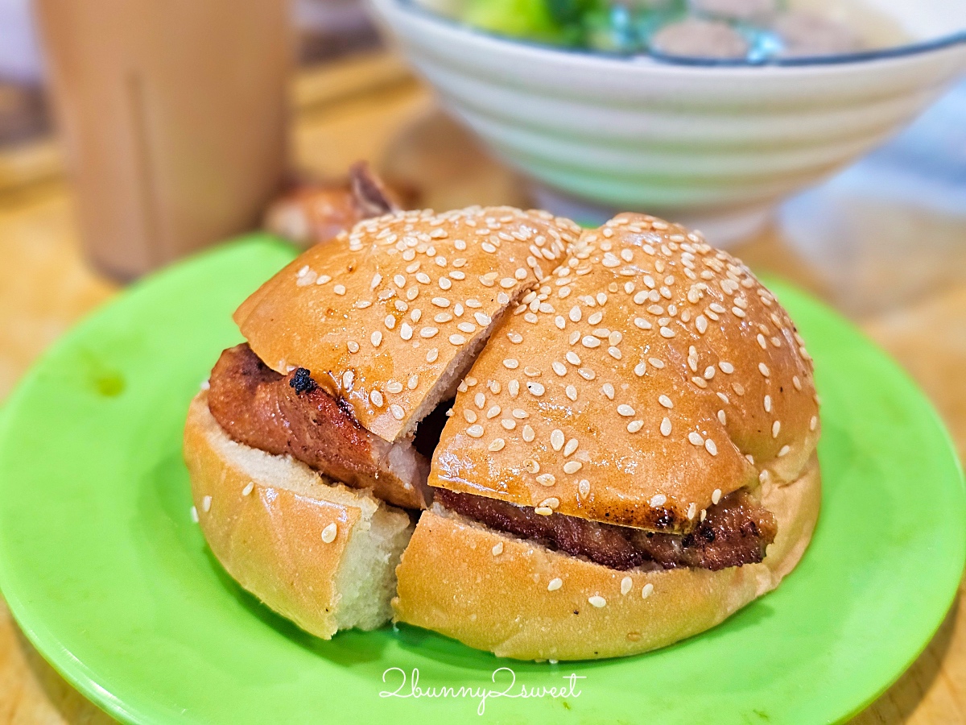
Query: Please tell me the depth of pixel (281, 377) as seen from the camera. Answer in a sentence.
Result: Pixel (281, 377) appears at a camera distance of 22.0cm.
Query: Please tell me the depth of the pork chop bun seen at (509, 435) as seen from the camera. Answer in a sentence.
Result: The pork chop bun seen at (509, 435) appears at a camera distance of 20.0cm.
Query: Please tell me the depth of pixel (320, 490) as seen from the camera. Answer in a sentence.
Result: Pixel (320, 490) appears at a camera distance of 20.9cm.
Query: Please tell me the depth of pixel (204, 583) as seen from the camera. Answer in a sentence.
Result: Pixel (204, 583) appears at a camera distance of 21.6cm.
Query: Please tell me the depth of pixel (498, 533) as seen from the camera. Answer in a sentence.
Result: Pixel (498, 533) appears at a camera distance of 20.3cm.
